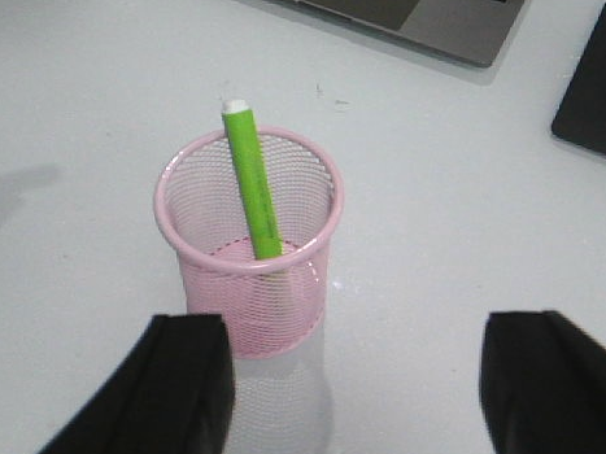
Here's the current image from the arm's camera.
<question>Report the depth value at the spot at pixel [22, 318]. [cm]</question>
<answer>37.8 cm</answer>
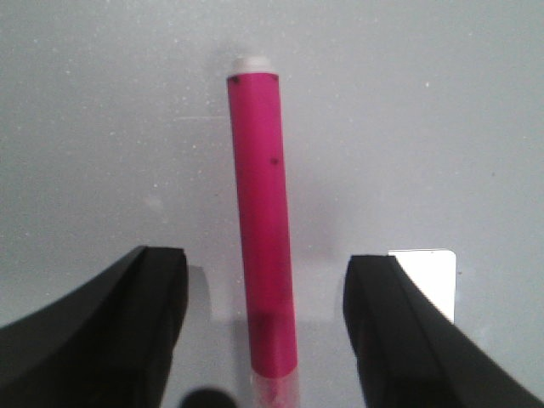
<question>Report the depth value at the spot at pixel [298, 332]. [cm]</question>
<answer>14.5 cm</answer>
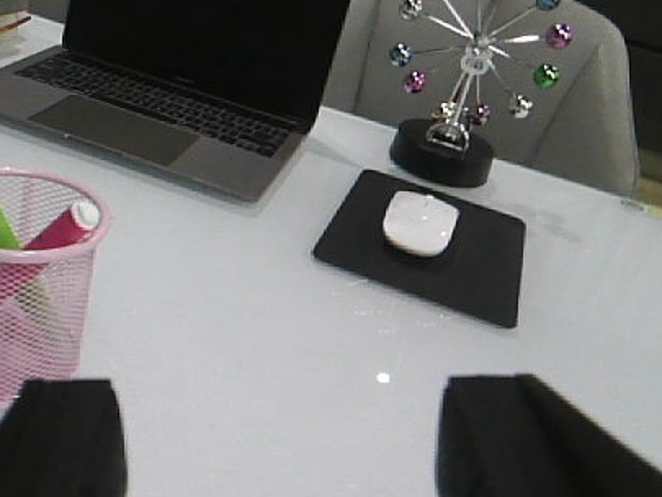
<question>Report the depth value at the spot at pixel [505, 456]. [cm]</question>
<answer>9.8 cm</answer>
